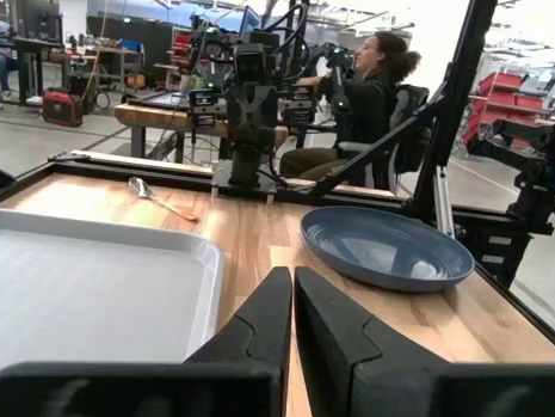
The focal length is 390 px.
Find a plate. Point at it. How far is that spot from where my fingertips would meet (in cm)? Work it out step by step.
Where the fingertips would meet: at (296, 285), depth ≈ 11.0 cm
Plate: at (383, 249), depth ≈ 62.4 cm
Forward = object depth - fingertip depth = 62.4 - 11.0 = 51.4 cm
Right of the fingertips ≈ 18.9 cm
Down from the fingertips ≈ 3.1 cm
Total distance = sqrt(forward^2 + right^2 + down^2) = sqrt(51.4^2 + 18.9^2 + 3.1^2) = 54.9 cm
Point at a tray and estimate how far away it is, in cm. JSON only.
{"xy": [12, 287], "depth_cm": 39.1}
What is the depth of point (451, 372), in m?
0.036
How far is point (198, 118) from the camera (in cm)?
60.2
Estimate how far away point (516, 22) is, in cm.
448.3
